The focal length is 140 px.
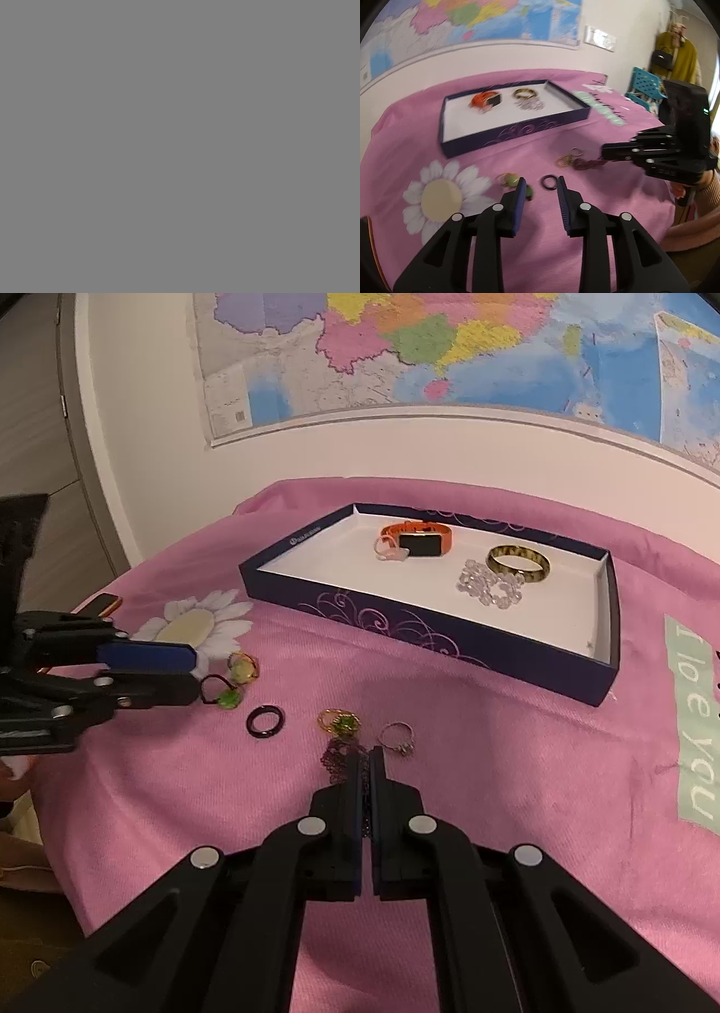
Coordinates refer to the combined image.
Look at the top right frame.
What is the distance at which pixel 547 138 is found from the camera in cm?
23.5

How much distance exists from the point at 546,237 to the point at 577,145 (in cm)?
15.7

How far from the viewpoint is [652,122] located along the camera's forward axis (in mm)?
355

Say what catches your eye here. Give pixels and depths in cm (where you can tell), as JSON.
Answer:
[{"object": "black ring", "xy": [549, 181]}, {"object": "white daisy", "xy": [439, 198], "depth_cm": 12.8}]

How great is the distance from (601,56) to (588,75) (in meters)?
0.146

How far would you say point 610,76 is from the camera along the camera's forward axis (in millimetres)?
673

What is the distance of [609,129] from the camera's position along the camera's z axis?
28.2cm

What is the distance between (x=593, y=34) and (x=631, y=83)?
61.3 centimetres

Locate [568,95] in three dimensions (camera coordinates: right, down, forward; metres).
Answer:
(0.070, -0.129, 0.338)

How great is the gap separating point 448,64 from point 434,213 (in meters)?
0.388

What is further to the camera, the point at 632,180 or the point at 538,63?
the point at 538,63

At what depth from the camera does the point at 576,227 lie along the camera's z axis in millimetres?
64

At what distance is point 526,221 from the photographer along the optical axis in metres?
0.131

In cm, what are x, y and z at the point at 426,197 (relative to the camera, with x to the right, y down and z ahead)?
(-14.7, 6.7, 12.3)

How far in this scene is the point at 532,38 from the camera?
36.4cm

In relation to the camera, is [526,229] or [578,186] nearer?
[526,229]

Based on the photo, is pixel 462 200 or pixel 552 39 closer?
pixel 462 200

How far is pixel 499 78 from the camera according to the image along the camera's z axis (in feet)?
1.264
